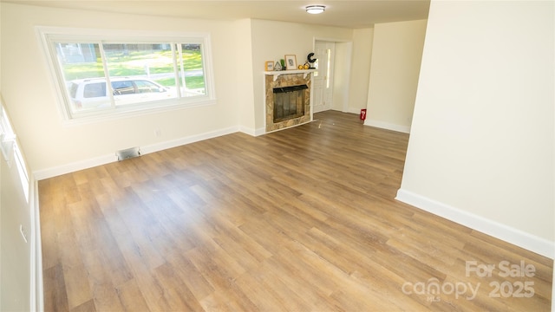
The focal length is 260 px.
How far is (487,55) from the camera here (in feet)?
7.07

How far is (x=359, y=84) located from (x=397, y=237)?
17.6 feet

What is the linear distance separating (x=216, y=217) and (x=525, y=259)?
8.96ft

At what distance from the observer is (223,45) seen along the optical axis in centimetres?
500

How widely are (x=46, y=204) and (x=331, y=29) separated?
623cm

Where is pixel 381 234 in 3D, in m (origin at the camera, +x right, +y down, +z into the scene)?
(0.97, 0.73, 2.45)

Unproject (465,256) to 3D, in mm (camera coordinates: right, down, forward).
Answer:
(1559, 832, 2176)

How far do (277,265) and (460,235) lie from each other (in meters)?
1.73

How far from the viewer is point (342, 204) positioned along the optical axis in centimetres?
293

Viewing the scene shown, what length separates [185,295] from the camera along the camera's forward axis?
1.84m

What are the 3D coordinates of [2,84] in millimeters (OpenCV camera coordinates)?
(-3327, -865, 3166)

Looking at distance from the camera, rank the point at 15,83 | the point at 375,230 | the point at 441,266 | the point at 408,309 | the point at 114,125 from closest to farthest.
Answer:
the point at 408,309 → the point at 441,266 → the point at 375,230 → the point at 15,83 → the point at 114,125

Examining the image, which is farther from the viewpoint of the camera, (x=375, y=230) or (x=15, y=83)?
(x=15, y=83)

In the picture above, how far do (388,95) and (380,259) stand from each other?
14.9ft

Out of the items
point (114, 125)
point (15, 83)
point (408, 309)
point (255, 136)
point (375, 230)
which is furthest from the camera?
point (255, 136)

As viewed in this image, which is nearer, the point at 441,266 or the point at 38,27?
the point at 441,266

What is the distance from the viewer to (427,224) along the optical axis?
8.49 feet

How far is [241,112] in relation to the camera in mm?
5574

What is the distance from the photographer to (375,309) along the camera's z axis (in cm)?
173

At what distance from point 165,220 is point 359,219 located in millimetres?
1989

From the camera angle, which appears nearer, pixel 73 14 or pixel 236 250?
pixel 236 250

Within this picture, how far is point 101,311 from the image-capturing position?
1.73 metres

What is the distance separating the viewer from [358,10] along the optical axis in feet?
13.1
